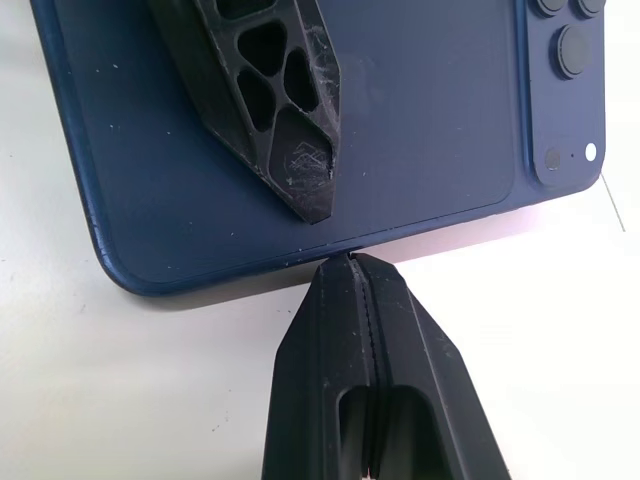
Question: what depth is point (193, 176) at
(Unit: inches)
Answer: 3 inches

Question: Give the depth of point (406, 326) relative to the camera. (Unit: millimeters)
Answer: 66 millimeters

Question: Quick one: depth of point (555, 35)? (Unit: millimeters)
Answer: 125 millimeters

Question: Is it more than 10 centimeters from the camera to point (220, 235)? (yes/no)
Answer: no

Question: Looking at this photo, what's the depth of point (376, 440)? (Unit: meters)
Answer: 0.06 meters

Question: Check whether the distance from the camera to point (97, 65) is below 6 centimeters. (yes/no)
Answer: no

